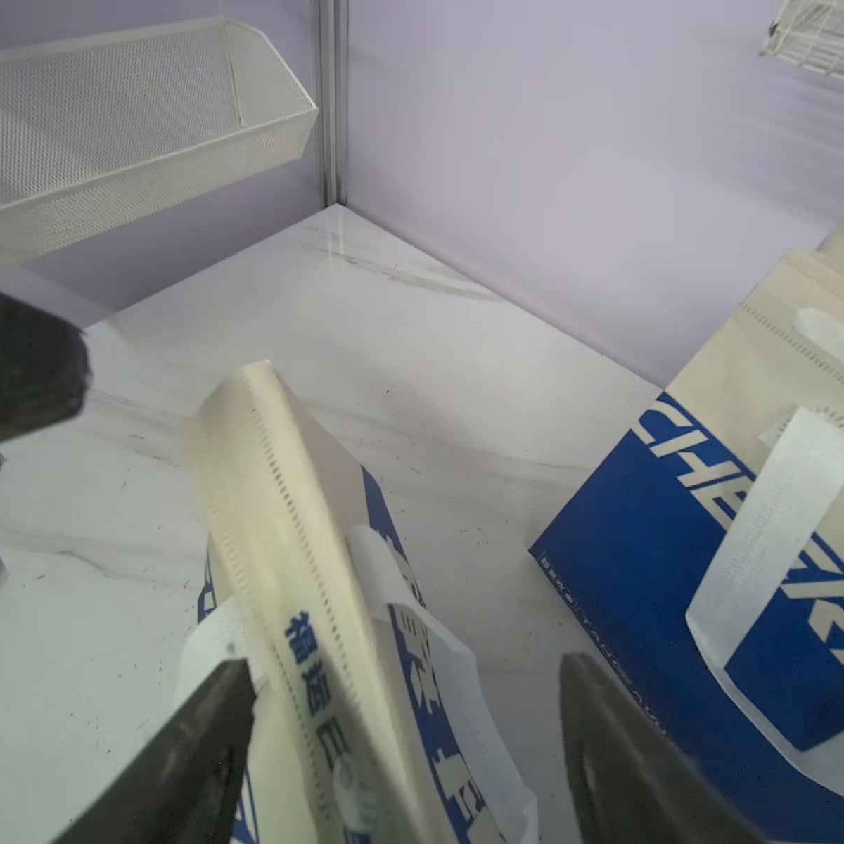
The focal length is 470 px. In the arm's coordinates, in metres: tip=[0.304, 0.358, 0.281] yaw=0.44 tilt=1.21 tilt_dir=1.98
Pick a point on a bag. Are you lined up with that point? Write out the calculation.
Bag: at (838, 622)
Where the gripper would land if it went straight down: (404, 683)
Gap right in the picture: about 0.196 m
Gap up in the picture: about 0.052 m
Picture right, in the arm's axes = (cos(yaw), sin(yaw)) = (cos(0.44), sin(0.44)) = (0.905, 0.426)
Picture up, in the arm's axes = (-sin(yaw), cos(yaw)) = (-0.426, 0.905)
Move = gap right * picture right + gap up * picture up = 0.196 * (0.905, 0.426) + 0.052 * (-0.426, 0.905) = (0.155, 0.131) m
New position = tip + move = (0.304, 0.358) + (0.155, 0.131) = (0.459, 0.489) m
Distance to move = sqrt(0.155^2 + 0.131^2) = 0.203 m
Lined up (within 0.02 m)? 0.203 >= 0.02, so no
